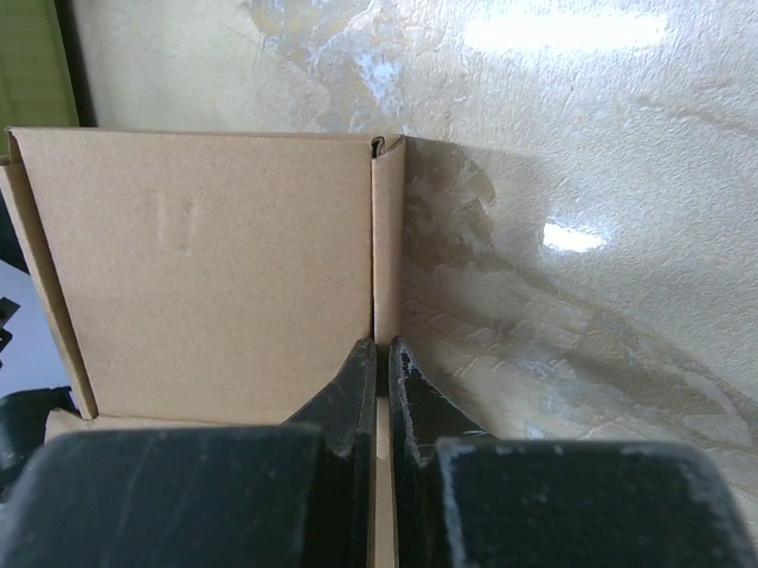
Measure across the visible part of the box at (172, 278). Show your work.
Real size ≈ 11.5 cm
Edge pixels: (32, 275), (398, 283)
Apparent size = sqrt((398 - 32)^2 + (283 - 275)^2) = 366 px
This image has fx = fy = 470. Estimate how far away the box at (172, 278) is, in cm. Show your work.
Distance from the camera = focal length * real size / apparent size = 470 * 11.5 / 366 = 14.8 cm
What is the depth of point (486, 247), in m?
0.161
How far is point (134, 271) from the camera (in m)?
0.145
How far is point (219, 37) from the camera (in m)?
0.242
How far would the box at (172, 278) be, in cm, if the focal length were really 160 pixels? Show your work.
Distance from the camera = focal length * real size / apparent size = 160 * 11.5 / 366 = 5.0 cm
